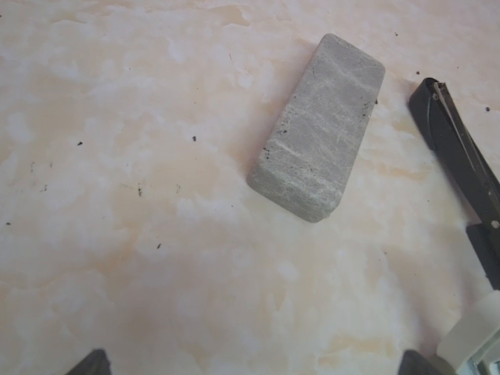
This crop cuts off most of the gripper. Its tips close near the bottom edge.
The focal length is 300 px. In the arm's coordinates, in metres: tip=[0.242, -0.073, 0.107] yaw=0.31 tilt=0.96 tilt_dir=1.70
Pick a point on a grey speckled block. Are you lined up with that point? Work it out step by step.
Grey speckled block: at (302, 167)
Going straight down, the gripper lands at: (207, 364)
Error right in the image ≈ 0.054 m
Error up in the image ≈ 0.114 m
Image right, in the arm's axes = (cos(yaw), sin(yaw)) = (cos(0.31), sin(0.31)) = (0.952, 0.305)
Image up, in the arm's axes = (-sin(yaw), cos(yaw)) = (-0.305, 0.952)
Move = error right × image right + error up × image up = 0.054 × (0.952, 0.305) + 0.114 × (-0.305, 0.952) = (0.017, 0.125) m
New position = tip + move = (0.242, -0.073) + (0.017, 0.125) = (0.259, 0.052) m
Length of the move = √(0.017² + 0.125²) = 0.126 m
Lined up (within 0.02 m)? 0.126 ≥ 0.02, so no
